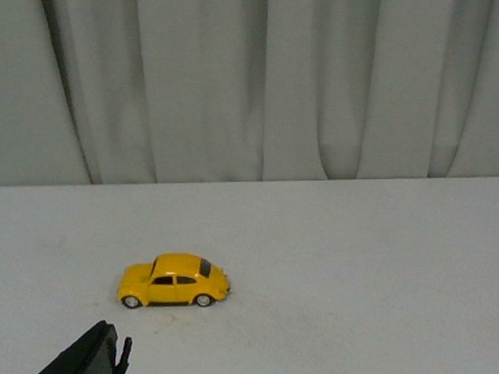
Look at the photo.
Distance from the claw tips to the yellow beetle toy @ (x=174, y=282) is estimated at 0.375 m.
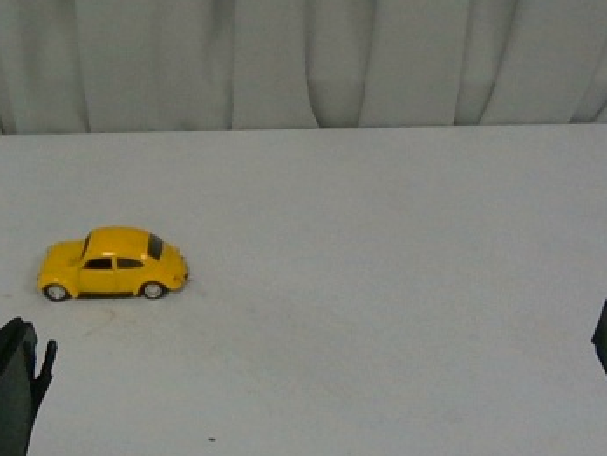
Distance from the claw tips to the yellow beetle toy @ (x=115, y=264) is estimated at 0.375 m.
